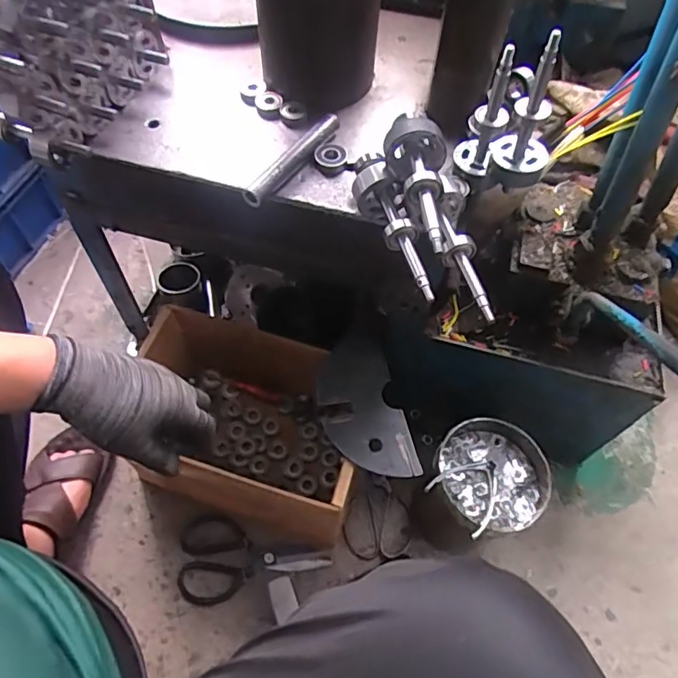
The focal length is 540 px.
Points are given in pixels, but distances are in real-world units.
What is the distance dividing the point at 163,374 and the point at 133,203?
201 mm

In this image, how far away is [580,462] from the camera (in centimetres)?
85.5

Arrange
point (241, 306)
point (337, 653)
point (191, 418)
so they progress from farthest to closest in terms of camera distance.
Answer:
point (241, 306)
point (191, 418)
point (337, 653)

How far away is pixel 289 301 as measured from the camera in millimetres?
868

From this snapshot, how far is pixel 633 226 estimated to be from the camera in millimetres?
606

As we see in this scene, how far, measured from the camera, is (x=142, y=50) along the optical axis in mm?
575

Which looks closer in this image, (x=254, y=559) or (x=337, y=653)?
(x=337, y=653)

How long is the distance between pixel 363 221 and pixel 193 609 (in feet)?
1.865

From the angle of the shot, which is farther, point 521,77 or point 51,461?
point 51,461

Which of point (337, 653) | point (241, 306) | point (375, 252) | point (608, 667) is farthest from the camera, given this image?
point (241, 306)

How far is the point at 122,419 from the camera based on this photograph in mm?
459

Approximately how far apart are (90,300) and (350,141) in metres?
0.645

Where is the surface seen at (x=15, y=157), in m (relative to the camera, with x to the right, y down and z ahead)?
(-0.572, -0.323, 0.921)

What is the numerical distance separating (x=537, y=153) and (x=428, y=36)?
1.068 ft

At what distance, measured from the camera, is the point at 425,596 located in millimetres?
313

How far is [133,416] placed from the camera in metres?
0.466

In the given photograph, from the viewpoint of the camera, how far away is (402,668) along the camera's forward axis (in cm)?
28.7

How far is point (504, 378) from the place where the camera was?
2.310 ft

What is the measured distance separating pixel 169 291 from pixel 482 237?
1.693 feet

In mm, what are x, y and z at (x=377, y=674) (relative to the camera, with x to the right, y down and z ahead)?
(19, 166, 292)

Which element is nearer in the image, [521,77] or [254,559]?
[521,77]

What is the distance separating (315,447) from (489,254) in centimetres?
37.9

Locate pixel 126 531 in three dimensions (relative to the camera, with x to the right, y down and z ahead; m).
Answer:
(-0.304, 0.269, 0.800)
